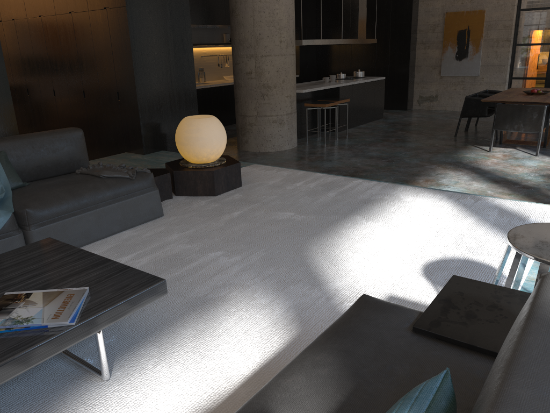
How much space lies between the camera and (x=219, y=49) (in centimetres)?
1183

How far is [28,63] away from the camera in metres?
6.96

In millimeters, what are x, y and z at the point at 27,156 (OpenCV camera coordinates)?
(-1731, -352, 3334)

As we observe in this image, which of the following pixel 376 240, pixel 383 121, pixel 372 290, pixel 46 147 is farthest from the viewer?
pixel 383 121

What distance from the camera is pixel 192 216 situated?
367cm

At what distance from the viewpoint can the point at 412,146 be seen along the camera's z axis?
8.16m

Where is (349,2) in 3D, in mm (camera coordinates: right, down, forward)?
(1602, -4347, 10184)

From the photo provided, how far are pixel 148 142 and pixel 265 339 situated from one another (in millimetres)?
4413

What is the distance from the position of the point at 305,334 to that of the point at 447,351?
84 cm

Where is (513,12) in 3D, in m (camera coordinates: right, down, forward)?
(5.41, -4.39, 10.81)

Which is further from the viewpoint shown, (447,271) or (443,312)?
(447,271)

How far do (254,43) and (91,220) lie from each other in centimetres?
521

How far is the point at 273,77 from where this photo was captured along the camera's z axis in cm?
773

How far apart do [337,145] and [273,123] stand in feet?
4.11

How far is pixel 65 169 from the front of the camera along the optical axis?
3.56 metres

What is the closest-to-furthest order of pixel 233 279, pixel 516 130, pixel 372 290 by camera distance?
pixel 372 290 < pixel 233 279 < pixel 516 130

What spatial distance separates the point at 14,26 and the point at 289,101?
4.27 meters

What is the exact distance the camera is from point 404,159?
720 centimetres

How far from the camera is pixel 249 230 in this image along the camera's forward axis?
3339 millimetres

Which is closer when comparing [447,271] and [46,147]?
[447,271]

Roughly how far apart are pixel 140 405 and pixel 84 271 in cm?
66

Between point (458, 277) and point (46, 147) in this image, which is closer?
point (458, 277)

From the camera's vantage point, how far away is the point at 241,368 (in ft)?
6.25
